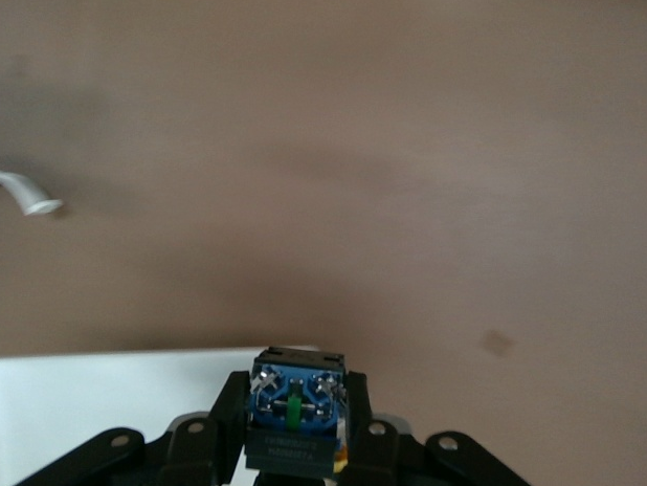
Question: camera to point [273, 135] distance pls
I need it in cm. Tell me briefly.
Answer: Point [273, 135] appears at a camera distance of 48.8 cm.

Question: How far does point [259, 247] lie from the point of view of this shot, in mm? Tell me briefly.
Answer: The depth of point [259, 247] is 494 mm.

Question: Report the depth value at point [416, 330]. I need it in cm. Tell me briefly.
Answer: The depth of point [416, 330] is 46.7 cm.

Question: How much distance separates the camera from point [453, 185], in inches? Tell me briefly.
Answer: The range from the camera to point [453, 185] is 18.0 in.

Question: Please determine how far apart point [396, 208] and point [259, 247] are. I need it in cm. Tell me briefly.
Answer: Point [259, 247] lies at a distance from point [396, 208] of about 17.0 cm.

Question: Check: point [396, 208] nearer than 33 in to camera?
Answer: yes

